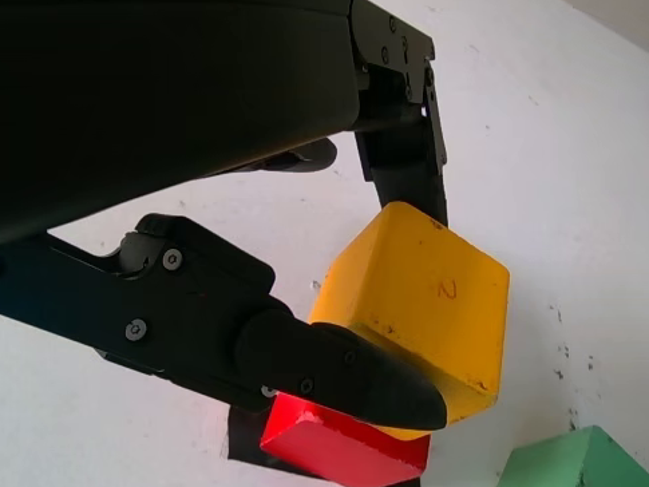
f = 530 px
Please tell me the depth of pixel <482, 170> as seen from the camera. roughly 32.4cm
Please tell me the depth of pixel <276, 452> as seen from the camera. roughly 19.1cm
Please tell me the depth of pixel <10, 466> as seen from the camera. roughly 16.0cm
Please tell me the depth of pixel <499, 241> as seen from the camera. roughly 30.3cm
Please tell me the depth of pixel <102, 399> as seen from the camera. roughly 17.8cm
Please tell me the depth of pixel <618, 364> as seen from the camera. roughly 29.9cm
